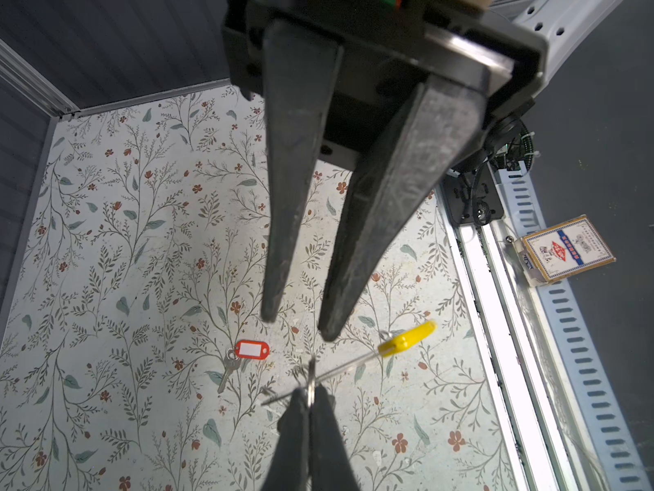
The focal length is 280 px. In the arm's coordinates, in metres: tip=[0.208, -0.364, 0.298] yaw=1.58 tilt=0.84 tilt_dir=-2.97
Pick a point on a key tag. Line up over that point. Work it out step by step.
Key tag: at (254, 350)
Where the gripper would land: (344, 370)
Error right in the picture ≈ -0.122 m
Error up in the picture ≈ 0.023 m
Picture right, in the arm's axes = (cos(yaw), sin(yaw)) = (cos(1.58), sin(1.58)) = (-0.009, 1.000)
Picture up, in the arm's axes = (-sin(yaw), cos(yaw)) = (-1.000, -0.009)
Move = error right × picture right + error up × picture up = -0.122 × (-0.009, 1.000) + 0.023 × (-1.000, -0.009) = (-0.022, -0.122) m
New position = tip + move = (0.208, -0.364) + (-0.022, -0.122) = (0.186, -0.486) m
Length of the move = √((-0.022)² + (-0.122)²) = 0.124 m
Lined up before moving (within 0.02 m)? 0.124 ≥ 0.02, so no
